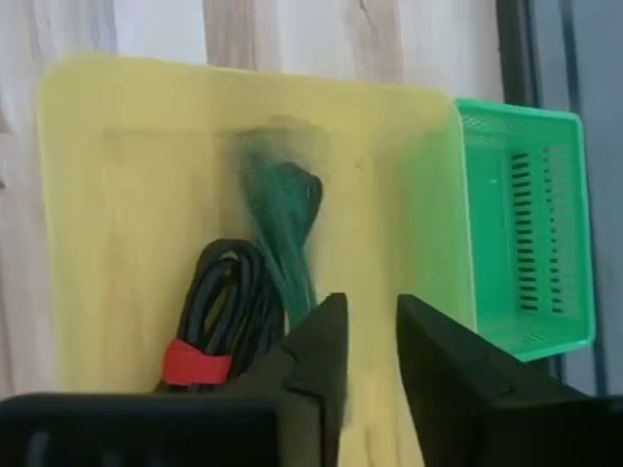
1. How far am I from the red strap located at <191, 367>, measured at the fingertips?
Approx. 12.3cm
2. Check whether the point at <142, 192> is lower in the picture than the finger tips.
No
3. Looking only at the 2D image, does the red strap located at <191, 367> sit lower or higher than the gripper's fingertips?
Lower
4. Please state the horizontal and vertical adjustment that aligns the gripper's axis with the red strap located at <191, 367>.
Left: 7.7cm, then down: 7.0cm
